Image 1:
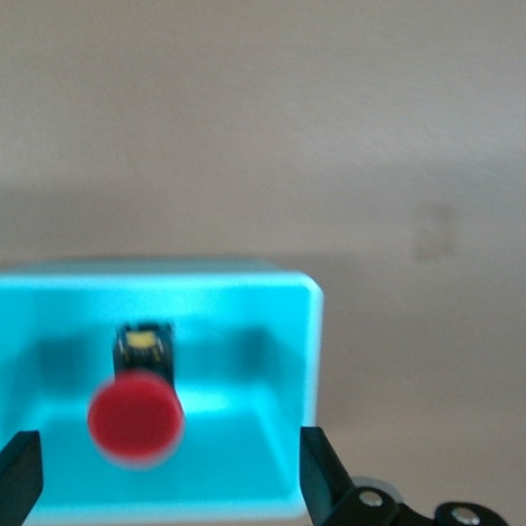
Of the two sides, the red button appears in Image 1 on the left.
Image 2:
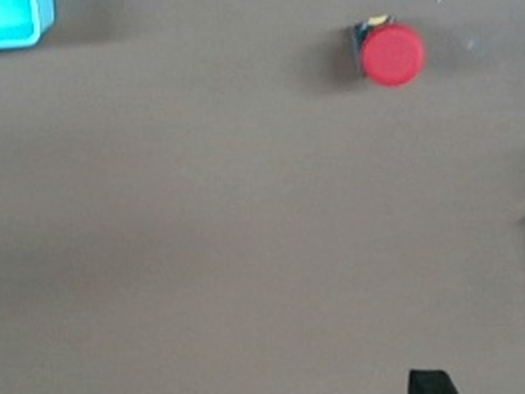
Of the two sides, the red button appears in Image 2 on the right.
